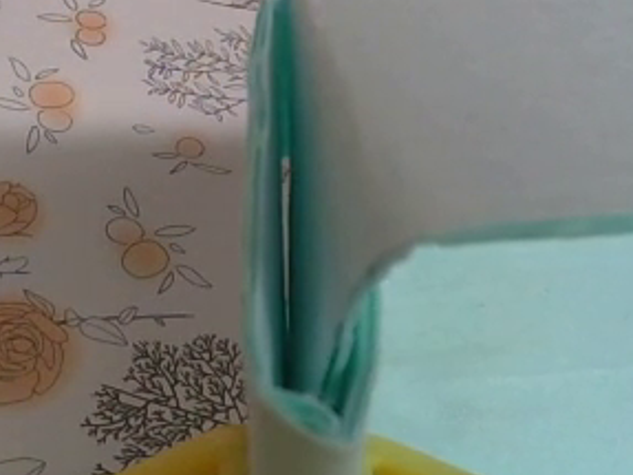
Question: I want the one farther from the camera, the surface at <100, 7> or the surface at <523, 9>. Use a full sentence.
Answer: Between the surface at <100, 7> and the surface at <523, 9>, the one lying at greater depth is the surface at <100, 7>.

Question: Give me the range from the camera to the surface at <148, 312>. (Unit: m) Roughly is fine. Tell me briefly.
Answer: The surface at <148, 312> is at a depth of 0.22 m.

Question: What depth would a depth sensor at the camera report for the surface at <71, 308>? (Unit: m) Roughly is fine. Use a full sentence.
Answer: The surface at <71, 308> lies at roughly 0.21 m from the camera.

